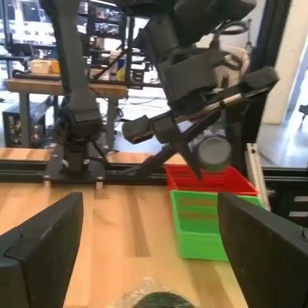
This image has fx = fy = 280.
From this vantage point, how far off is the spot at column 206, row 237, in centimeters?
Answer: 38.7 cm
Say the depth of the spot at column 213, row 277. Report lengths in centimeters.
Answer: 38.6 cm
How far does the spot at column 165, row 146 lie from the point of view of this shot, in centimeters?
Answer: 59.6 cm
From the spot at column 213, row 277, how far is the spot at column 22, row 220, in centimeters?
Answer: 31.4 cm
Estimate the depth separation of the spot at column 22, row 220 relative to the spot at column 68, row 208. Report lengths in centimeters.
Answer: 36.3 cm
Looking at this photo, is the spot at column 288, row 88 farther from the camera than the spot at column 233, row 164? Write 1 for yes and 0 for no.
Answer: 1
